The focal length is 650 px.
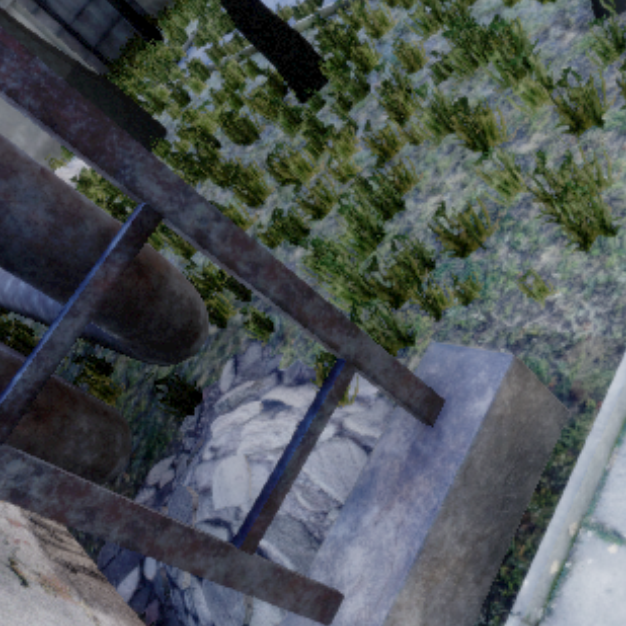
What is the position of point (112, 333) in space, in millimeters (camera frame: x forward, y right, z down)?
(4149, -1175, 141)

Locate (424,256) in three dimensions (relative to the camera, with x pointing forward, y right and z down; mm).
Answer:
(4697, 837, -402)

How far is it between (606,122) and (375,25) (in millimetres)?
4665

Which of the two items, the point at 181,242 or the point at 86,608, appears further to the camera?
the point at 181,242

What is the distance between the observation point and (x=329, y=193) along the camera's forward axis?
645cm

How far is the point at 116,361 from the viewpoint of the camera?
8.26 m

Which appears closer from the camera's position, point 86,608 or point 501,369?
point 501,369

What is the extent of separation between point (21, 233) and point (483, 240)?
284 centimetres

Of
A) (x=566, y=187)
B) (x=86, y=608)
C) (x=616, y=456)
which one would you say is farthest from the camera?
(x=86, y=608)

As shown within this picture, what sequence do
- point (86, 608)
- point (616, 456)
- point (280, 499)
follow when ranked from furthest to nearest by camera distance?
point (86, 608) > point (616, 456) > point (280, 499)

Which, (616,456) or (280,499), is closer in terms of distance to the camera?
(280,499)

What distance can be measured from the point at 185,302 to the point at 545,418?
233 cm

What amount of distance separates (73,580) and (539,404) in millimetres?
3815

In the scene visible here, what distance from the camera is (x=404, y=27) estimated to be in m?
8.01

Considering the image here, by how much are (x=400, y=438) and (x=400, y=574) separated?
2.24 ft

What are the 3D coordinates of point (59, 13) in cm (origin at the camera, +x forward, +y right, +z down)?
(2407, -823, -995)

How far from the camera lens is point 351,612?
8.93 ft

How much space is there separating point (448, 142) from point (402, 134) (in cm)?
49

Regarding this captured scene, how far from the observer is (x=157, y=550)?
7.65 feet

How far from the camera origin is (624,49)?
463 cm

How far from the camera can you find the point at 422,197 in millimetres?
5468

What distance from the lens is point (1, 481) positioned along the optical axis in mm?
2063

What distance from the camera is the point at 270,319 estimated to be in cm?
612
